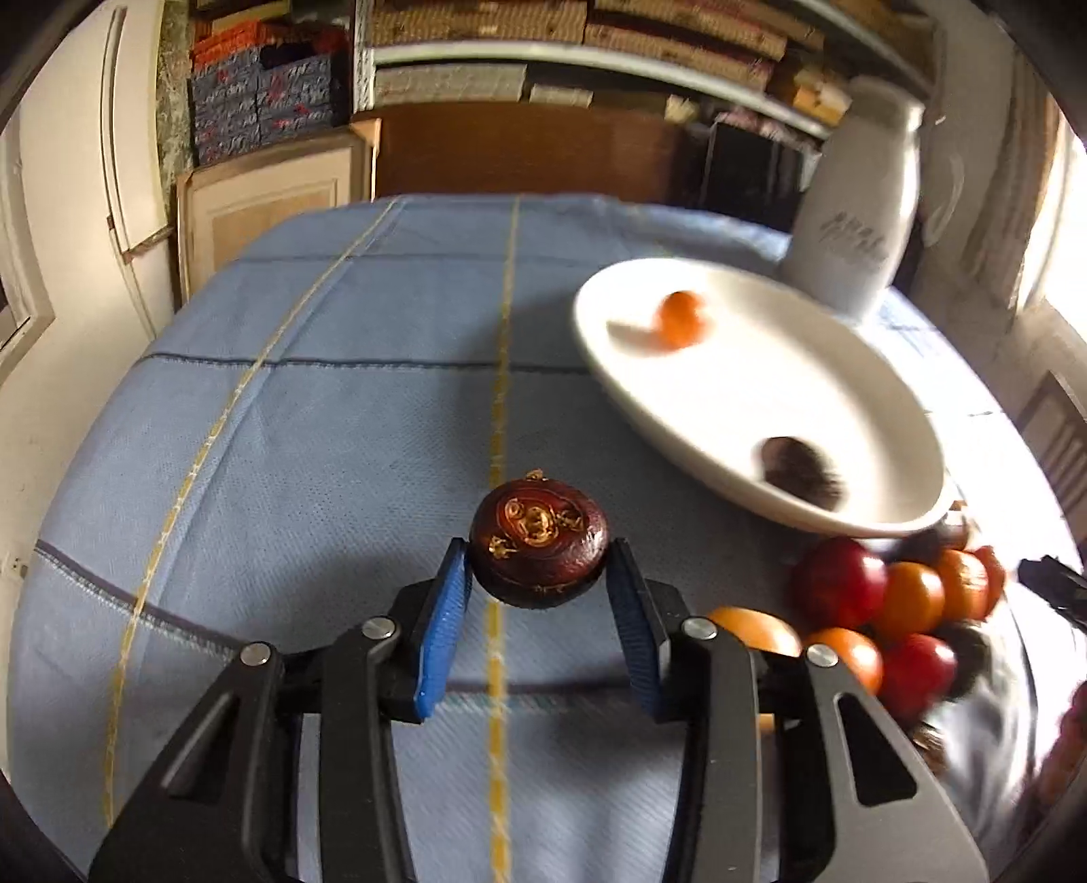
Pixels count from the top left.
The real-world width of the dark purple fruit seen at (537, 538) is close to 0.04 meters.
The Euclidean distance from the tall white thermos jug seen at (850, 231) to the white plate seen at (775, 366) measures 0.24 meters.
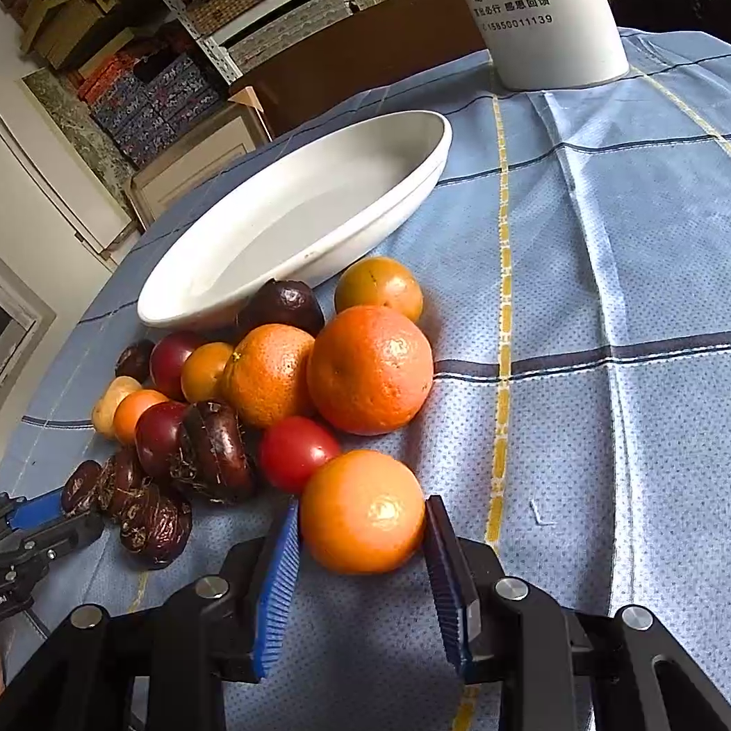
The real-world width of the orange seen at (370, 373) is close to 0.04 meters.
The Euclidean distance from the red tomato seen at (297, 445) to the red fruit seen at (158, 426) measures 0.08 meters.
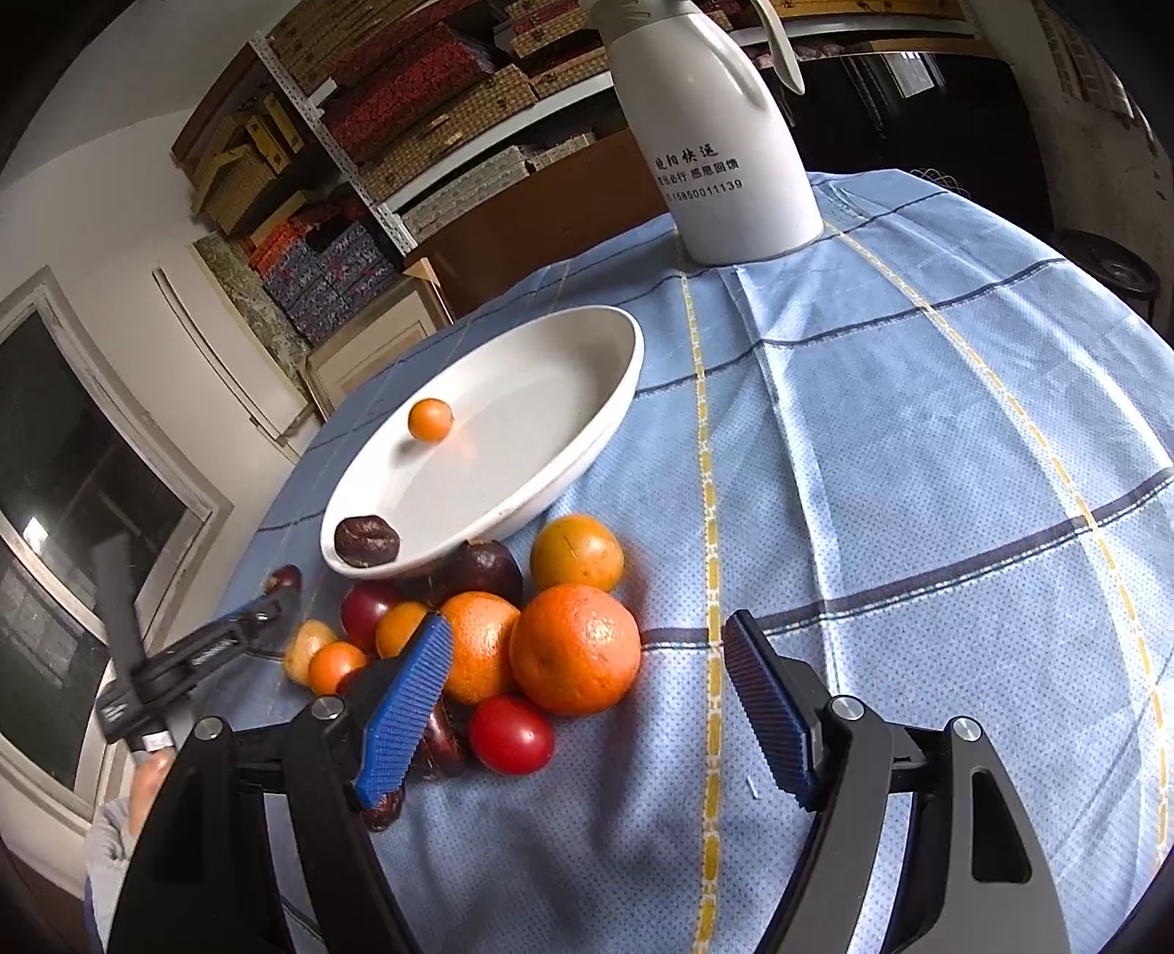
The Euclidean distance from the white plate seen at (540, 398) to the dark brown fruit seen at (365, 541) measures 0.16 meters.
